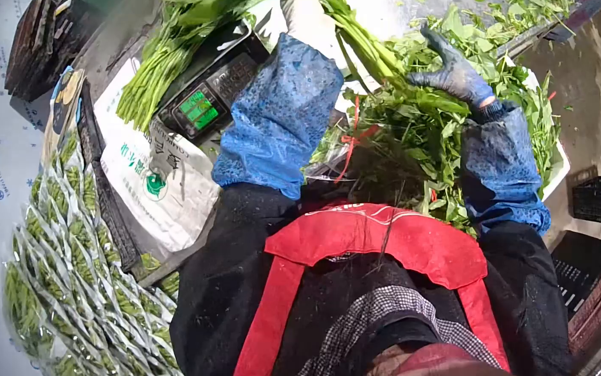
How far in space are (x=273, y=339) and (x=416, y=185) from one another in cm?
52.6

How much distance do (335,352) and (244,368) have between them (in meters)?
0.07

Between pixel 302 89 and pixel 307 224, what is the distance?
15.4 cm

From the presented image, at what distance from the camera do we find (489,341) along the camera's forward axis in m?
0.15

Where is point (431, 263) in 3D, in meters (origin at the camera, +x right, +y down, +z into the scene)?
(0.126, 0.076, 0.226)

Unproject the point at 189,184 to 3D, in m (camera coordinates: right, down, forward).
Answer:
(-0.312, -0.006, 0.690)

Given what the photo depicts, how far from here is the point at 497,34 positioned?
0.50m

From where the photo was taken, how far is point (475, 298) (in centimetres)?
18.2

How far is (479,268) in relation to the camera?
0.20 m

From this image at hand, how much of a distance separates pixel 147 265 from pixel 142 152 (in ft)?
1.21

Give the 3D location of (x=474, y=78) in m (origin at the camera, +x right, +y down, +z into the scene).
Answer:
(0.233, -0.147, 0.275)

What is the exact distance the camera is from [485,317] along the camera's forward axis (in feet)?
0.55

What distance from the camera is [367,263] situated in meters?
0.25

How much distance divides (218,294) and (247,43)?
56.4cm

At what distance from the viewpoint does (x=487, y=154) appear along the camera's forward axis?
0.29m

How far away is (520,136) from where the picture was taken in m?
0.25

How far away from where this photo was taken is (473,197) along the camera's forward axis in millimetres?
387
